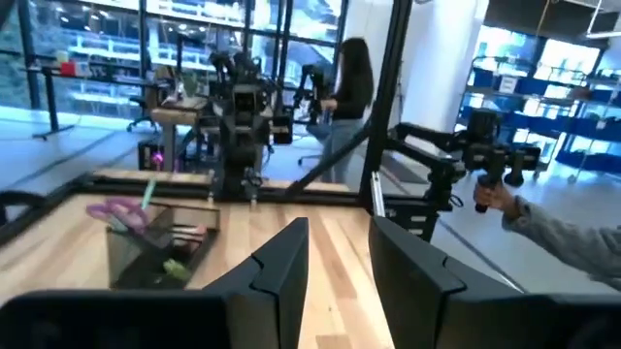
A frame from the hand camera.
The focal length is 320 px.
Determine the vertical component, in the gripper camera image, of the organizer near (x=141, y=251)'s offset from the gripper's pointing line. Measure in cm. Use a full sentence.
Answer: In the gripper's frame, the organizer near (x=141, y=251) sits relative to its pointing line, up or down, at 19 centimetres down.
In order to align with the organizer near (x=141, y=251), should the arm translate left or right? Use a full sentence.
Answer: From the hand's current position, the organizer near (x=141, y=251) is to the left.
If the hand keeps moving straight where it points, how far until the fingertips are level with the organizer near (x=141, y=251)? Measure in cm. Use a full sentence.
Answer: The approach-axis offset between the TCP and the organizer near (x=141, y=251) is 28 centimetres.
